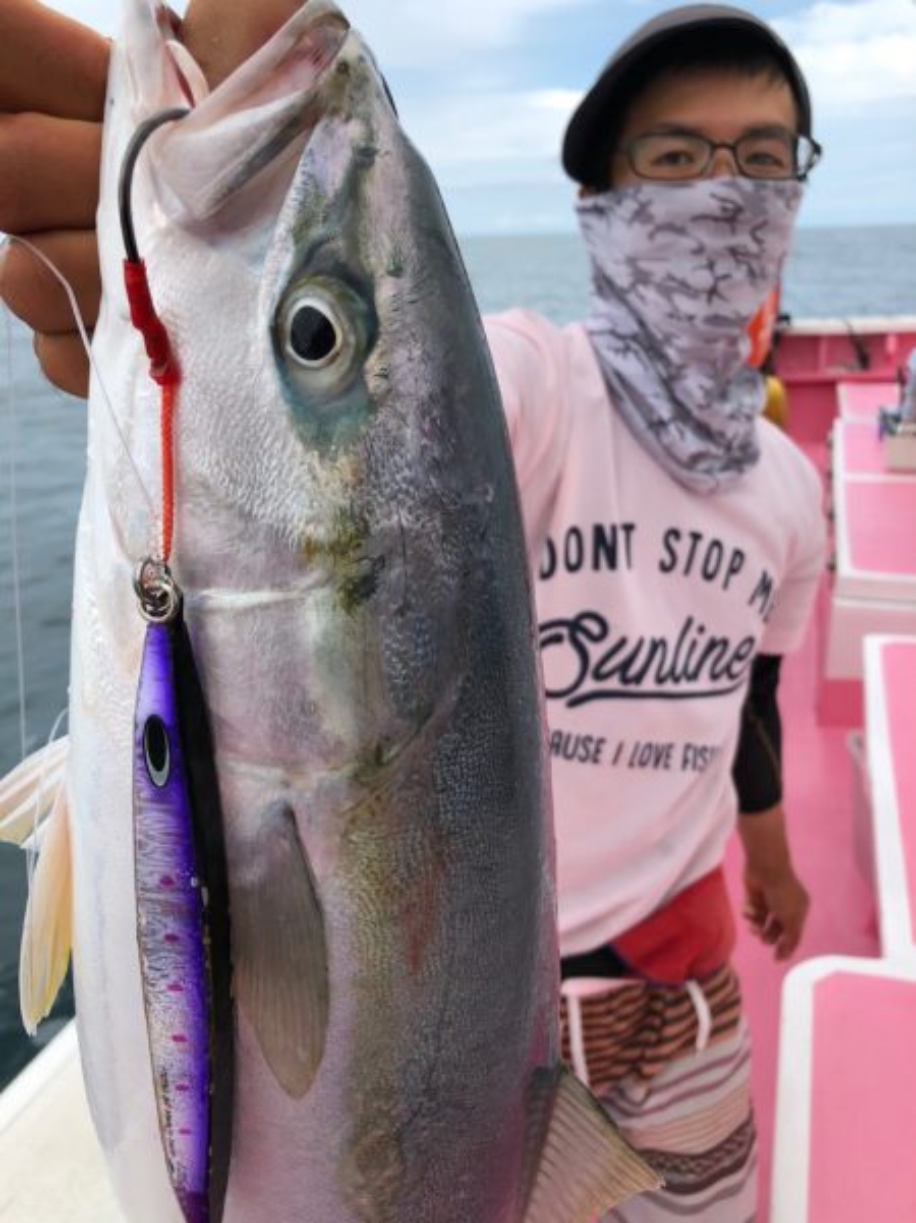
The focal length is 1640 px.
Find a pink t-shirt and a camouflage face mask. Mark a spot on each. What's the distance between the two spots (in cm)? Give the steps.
Pink t-shirt: at (646, 623), depth ~ 157.0 cm
Camouflage face mask: at (684, 314), depth ~ 159.4 cm
Gap across the image ~ 30.3 cm
Depth gap = 159.4 - 157.0 = 2.4 cm
Straight-line distance = sqrt(gap across the image**2 + depth gap**2) = sqrt(30.3**2 + 2.4**2) = 30.4 cm
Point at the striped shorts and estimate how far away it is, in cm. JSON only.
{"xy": [672, 1089], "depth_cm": 163.6}
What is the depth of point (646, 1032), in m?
1.64
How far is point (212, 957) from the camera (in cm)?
100.9
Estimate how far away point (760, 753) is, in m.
1.91
